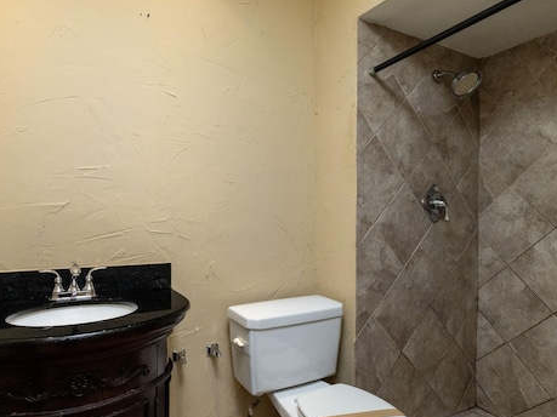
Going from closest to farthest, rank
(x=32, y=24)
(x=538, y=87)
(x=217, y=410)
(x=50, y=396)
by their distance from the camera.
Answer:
1. (x=50, y=396)
2. (x=32, y=24)
3. (x=217, y=410)
4. (x=538, y=87)

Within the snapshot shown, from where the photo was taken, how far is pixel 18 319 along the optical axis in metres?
1.12

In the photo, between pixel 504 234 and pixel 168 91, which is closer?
pixel 168 91

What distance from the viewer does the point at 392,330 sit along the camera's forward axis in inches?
70.1

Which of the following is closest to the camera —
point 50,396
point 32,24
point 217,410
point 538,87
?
point 50,396

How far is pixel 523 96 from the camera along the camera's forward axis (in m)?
2.05

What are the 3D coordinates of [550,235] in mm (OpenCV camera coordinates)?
(1292, 137, 1922)

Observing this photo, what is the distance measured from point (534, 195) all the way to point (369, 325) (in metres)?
1.07

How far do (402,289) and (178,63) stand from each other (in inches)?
55.7

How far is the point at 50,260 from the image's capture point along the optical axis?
51.4 inches

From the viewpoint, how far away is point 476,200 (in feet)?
7.17

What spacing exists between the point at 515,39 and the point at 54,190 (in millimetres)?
2222

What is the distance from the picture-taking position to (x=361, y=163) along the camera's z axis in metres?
1.69

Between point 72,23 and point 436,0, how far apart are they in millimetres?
1393

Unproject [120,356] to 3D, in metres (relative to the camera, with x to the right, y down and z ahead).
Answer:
(-0.44, 0.41, 1.00)

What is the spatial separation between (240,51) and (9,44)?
889 mm

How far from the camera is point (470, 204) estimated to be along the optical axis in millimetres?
2147

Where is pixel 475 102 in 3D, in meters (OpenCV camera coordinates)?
(1.05, -0.57, 2.18)

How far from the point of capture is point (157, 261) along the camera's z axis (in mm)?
1496

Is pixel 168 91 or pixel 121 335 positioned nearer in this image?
pixel 121 335

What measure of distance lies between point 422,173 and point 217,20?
1.18 meters

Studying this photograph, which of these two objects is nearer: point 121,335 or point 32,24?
point 121,335

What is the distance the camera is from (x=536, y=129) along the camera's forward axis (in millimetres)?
1985
